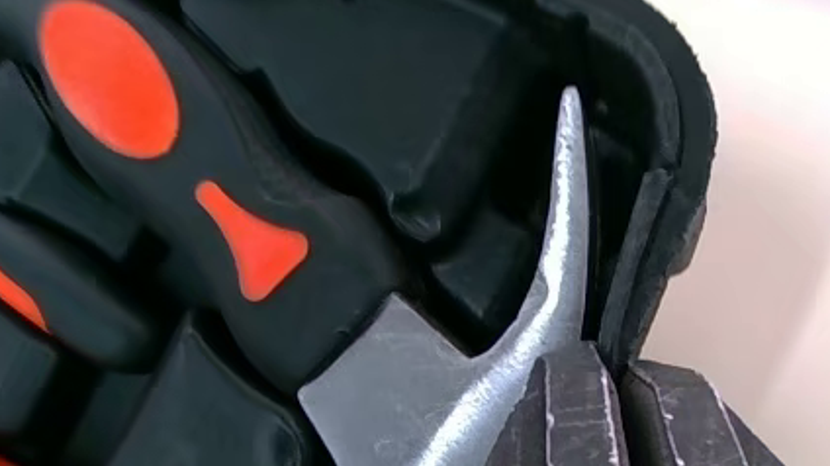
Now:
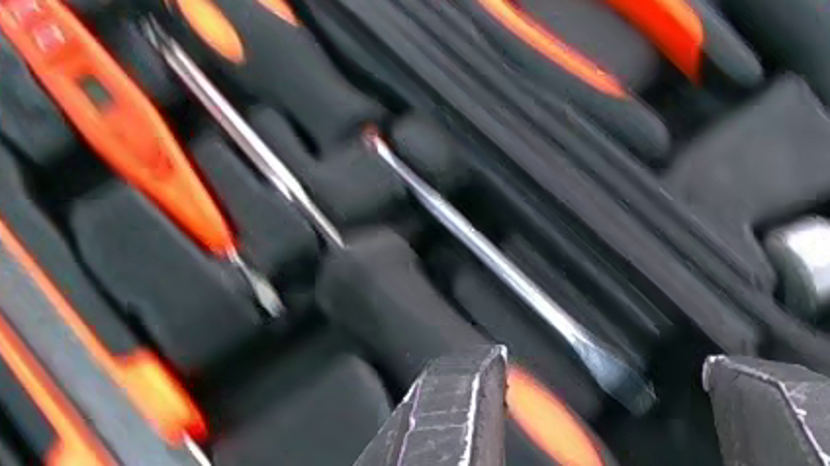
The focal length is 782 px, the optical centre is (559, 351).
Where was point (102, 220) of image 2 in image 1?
out of view
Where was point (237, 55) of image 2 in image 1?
out of view
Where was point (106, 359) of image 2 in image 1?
out of view
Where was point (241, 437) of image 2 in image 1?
out of view
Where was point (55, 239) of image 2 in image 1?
out of view
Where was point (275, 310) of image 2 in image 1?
out of view
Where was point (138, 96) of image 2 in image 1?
out of view
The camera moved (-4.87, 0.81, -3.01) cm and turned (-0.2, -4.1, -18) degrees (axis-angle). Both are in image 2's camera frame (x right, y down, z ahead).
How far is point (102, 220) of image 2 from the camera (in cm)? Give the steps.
Match in image 1: out of view, so can't triangulate
Estimated depth ~ 17.3 cm
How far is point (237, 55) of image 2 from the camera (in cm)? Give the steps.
Match in image 1: out of view, so can't triangulate
Estimated depth ~ 19.4 cm
